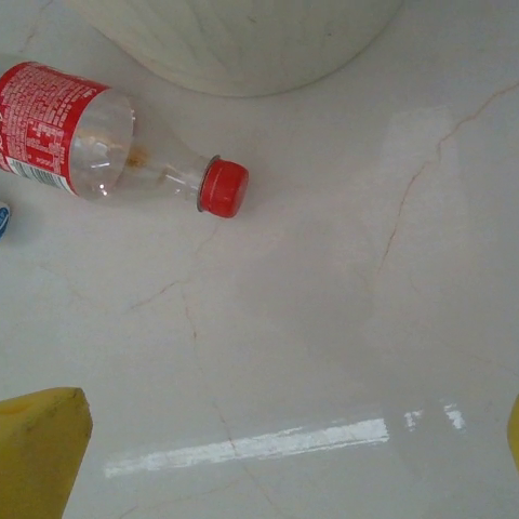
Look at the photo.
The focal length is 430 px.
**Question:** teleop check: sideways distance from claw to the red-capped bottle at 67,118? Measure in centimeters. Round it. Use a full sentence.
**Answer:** To be in line with the red-capped bottle at 67,118, the fingertips should slide 11 centimeters to the left.

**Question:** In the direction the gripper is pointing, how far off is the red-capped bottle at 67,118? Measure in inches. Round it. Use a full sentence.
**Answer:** The approach-axis offset between the TCP and the red-capped bottle at 67,118 is 6 inches.

